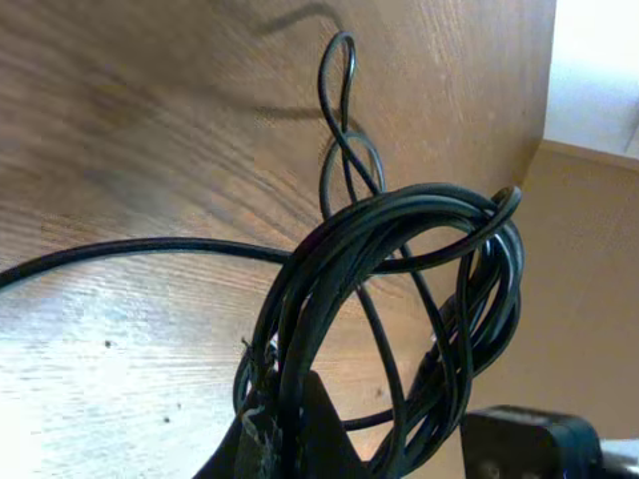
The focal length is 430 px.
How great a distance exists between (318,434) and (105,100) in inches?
4.47

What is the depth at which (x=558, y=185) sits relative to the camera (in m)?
0.890

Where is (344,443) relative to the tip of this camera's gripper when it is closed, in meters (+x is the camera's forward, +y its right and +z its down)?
(-0.031, 0.009, -0.003)

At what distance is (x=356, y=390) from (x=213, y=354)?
0.278 meters

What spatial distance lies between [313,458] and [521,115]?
0.673m

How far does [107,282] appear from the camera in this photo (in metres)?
0.151

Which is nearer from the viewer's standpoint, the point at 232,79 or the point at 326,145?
the point at 232,79

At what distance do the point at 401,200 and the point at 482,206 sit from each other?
0.086ft

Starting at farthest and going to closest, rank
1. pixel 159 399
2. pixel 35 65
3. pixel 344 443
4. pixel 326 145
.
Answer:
pixel 326 145
pixel 159 399
pixel 35 65
pixel 344 443

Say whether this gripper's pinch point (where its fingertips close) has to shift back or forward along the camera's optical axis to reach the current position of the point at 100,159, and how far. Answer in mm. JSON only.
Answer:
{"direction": "forward", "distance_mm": 37}

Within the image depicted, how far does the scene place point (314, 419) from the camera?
0.070 m

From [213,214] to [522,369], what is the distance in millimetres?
823

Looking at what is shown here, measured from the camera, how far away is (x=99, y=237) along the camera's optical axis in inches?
5.58

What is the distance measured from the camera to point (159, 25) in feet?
0.432

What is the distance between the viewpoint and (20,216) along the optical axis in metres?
0.118

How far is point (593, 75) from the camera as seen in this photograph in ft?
2.170

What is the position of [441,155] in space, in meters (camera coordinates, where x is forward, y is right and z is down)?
(0.404, 0.112, -0.078)

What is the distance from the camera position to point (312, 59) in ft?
0.656

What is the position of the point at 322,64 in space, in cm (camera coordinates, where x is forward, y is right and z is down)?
(20.8, 0.1, -8.4)

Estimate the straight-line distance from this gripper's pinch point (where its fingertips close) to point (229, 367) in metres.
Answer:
0.156

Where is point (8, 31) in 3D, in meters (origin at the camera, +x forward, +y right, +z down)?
(0.100, -0.075, -0.051)

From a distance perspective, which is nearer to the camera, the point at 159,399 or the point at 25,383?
the point at 25,383

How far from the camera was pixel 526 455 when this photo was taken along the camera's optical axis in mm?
160

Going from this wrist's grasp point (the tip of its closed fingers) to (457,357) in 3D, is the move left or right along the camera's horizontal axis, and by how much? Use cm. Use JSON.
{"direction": "right", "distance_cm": 4.9}

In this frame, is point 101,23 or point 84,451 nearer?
point 101,23

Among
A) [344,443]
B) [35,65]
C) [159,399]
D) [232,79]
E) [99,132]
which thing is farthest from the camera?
[159,399]

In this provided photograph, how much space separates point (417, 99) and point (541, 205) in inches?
27.36
